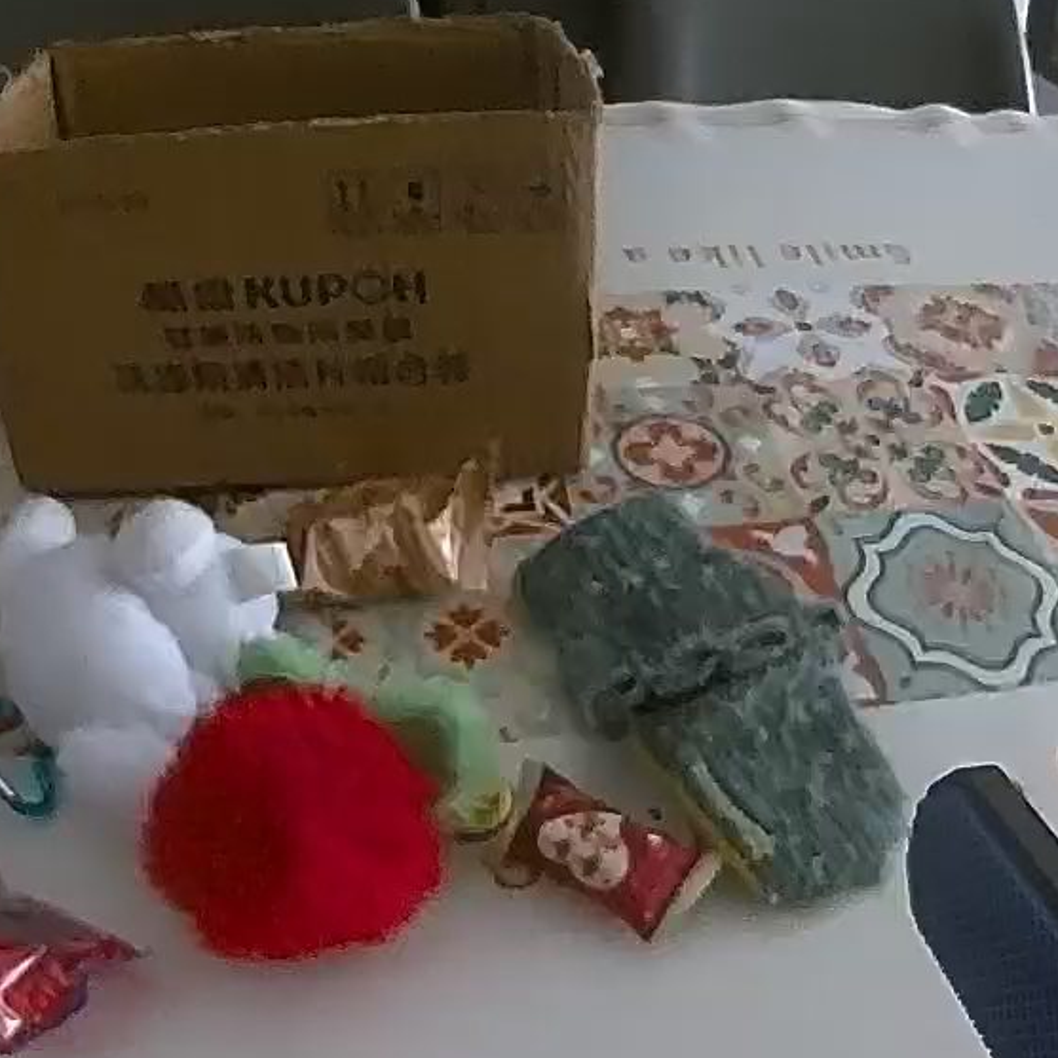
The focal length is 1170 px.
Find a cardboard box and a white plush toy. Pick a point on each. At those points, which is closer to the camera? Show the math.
Cardboard box: pixel (255, 255), depth ≈ 40.5 cm
White plush toy: pixel (118, 641), depth ≈ 33.4 cm
Comparison: 33.4 < 40.5
Answer: white plush toy
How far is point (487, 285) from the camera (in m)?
0.41
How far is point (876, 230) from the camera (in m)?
0.66
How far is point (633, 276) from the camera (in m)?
0.61
